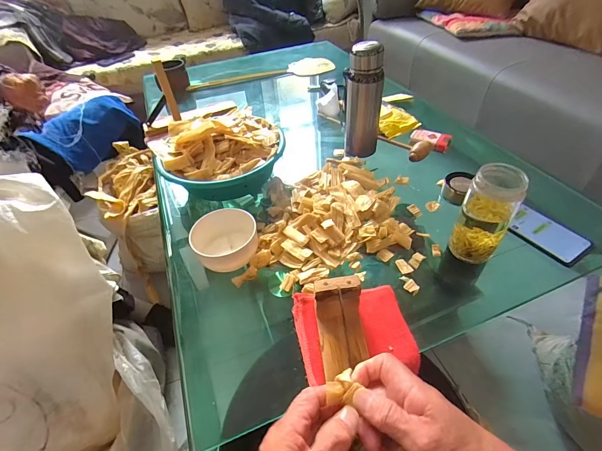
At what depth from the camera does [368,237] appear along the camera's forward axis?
21.21 inches

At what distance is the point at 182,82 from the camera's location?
1026mm

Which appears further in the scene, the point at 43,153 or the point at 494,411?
the point at 43,153

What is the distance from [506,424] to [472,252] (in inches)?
21.79

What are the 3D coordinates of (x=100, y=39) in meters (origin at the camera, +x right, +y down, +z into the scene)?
(-0.960, -0.890, 1.522)

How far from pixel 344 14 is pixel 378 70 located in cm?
118.1

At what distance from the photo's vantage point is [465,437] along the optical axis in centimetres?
24.0

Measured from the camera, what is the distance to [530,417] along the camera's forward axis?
29.91 inches

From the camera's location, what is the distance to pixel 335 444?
24.1 centimetres

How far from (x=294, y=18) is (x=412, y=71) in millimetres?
621

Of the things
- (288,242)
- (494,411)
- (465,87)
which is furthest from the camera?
(465,87)

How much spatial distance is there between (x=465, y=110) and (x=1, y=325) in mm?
1336

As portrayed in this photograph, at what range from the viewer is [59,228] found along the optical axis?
21.57 inches

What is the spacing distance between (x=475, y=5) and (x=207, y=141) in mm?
1178

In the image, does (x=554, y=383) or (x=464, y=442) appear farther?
(x=554, y=383)

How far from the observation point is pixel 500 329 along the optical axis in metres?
0.883

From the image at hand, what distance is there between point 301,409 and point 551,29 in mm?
1332

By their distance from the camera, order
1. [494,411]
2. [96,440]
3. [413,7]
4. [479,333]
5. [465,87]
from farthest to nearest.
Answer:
[413,7]
[465,87]
[479,333]
[494,411]
[96,440]

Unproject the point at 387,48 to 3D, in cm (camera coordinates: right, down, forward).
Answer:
(37.5, -76.9, 137.9)

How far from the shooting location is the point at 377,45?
58.5 cm

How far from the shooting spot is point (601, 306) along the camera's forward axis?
0.550 meters

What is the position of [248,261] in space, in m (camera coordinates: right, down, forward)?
(-0.088, 0.059, 0.529)

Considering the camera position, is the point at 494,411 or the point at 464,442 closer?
the point at 464,442
